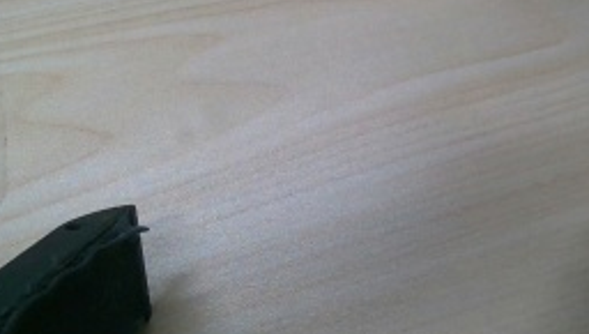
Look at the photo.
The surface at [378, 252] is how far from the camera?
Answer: Around 4.0 inches
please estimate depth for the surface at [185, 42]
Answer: Around 5.3 inches
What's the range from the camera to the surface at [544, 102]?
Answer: Around 4.5 inches
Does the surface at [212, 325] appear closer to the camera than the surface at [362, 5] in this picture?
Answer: Yes
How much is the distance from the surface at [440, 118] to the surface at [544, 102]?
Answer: Around 1.0 inches
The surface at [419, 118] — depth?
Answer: Around 4.6 inches
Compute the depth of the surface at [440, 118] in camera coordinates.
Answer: Around 4.6 inches
